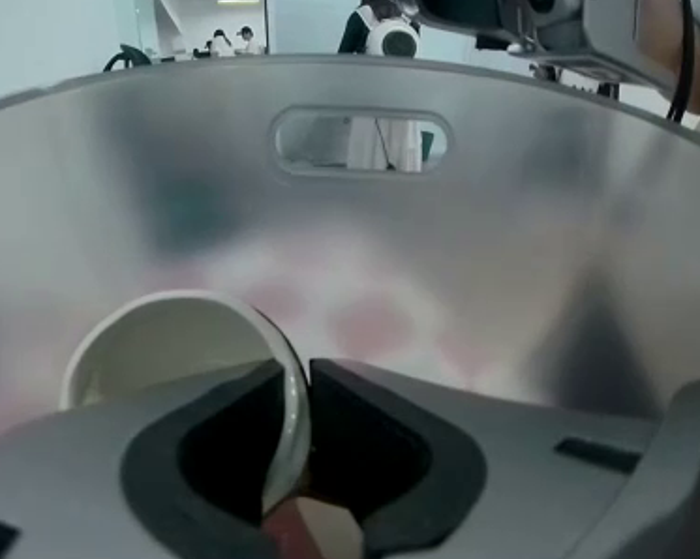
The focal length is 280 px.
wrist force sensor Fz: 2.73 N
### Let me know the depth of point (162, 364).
~0.124 m.

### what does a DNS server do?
It translates domain names into IP addresses.

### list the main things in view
gripper jaws, pale cup, metallic container, people in background

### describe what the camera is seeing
A gripper is holding a pale cup by its rim inside a shiny metallic container, with a bright room and people in the background.

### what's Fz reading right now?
2.73 N

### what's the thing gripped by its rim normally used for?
It looks like a cup, which is normally used for holding drinks.

